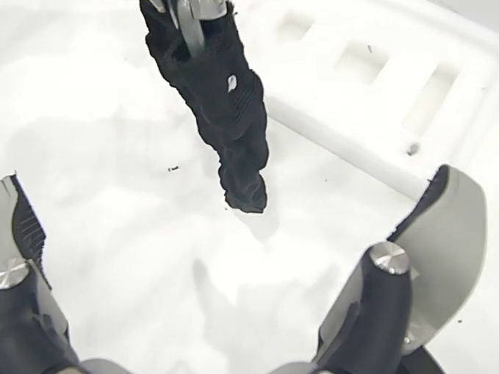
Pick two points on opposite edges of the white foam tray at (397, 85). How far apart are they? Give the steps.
Actual size ~ 30.3 cm
Opposite edges: (247, 7), (485, 130)
Apparent size = sqrt((485 - 247)**2 + (130 - 7)**2) = 268 px
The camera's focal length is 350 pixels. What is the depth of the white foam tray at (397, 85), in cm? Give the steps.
Depth = focal length * actual size / apparent size = 350 * 30.3 / 268 = 39.6 cm
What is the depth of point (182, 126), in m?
0.433
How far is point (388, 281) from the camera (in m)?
0.075
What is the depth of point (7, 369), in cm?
6.5
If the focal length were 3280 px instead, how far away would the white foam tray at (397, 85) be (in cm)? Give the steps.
Depth = focal length * actual size / apparent size = 3280 * 30.3 / 268 = 370.8 cm
